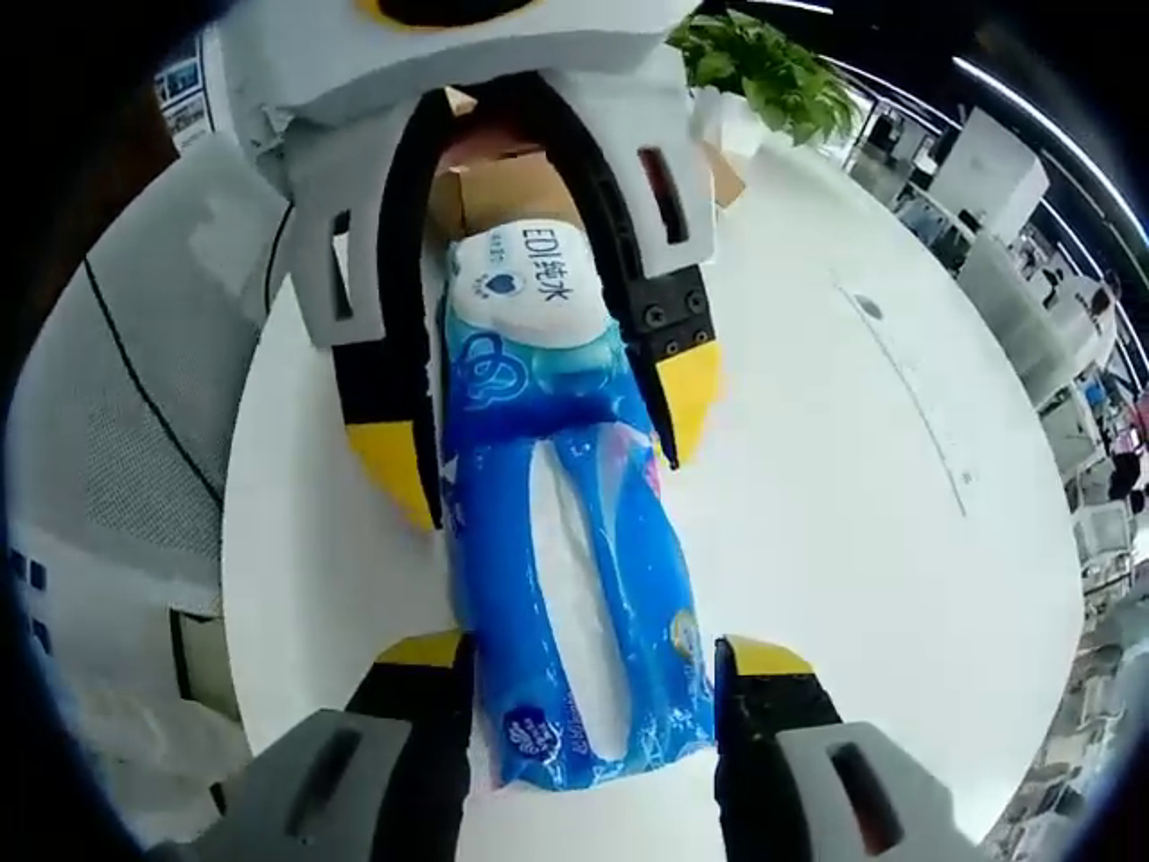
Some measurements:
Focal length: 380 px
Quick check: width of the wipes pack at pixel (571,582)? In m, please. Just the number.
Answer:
0.079
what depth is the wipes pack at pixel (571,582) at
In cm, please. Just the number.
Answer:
11.5
